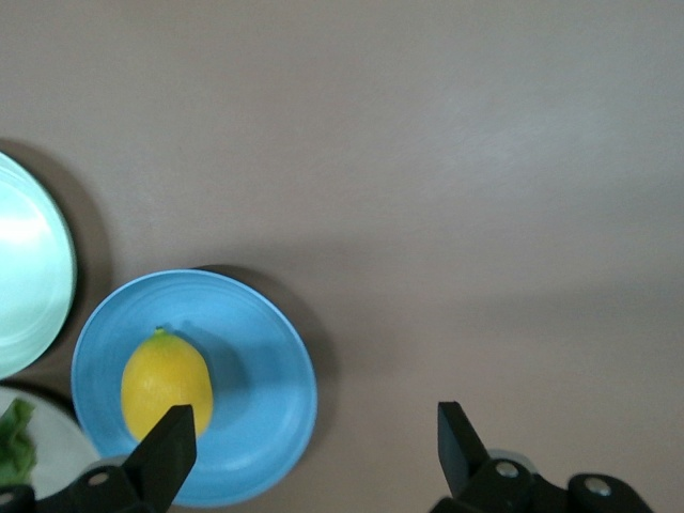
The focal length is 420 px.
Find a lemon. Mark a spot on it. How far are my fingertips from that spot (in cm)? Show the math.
Where the fingertips would meet: pixel (317, 408), depth ~ 16.4 cm
Lemon: pixel (165, 384), depth ~ 29.3 cm
Forward = object depth - fingertip depth = 29.3 - 16.4 = 12.9 cm
Right of the fingertips ~ -11.7 cm
Down from the fingertips ~ 3.0 cm
Total distance = sqrt(forward**2 + right**2 + down**2) = sqrt(12.9**2 + (-11.7)**2 + 3.0**2) = 17.7 cm
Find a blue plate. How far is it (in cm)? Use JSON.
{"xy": [263, 374], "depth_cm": 33.3}
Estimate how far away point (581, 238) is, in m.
0.308
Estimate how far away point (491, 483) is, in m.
0.099
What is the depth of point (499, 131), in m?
0.300
